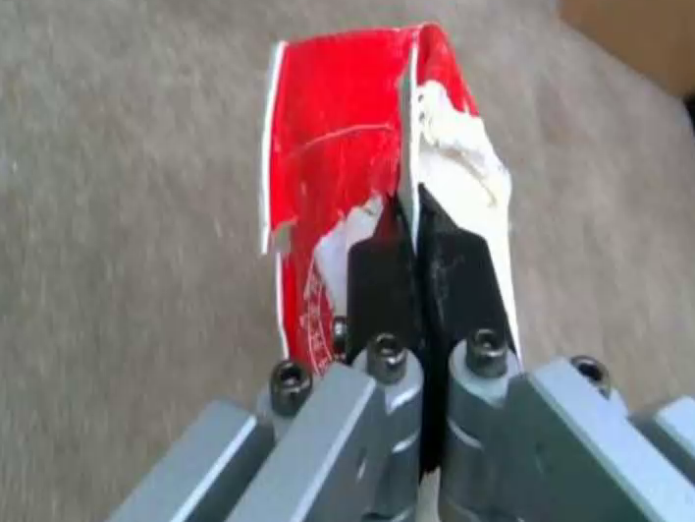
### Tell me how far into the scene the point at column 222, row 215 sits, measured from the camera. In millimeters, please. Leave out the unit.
306

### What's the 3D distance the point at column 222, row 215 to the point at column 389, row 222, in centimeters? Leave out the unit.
19.9

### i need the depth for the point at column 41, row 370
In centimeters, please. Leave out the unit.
24.1

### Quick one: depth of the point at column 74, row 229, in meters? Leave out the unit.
0.262

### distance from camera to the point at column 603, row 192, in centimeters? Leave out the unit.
54.8

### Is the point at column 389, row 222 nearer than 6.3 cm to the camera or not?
nope

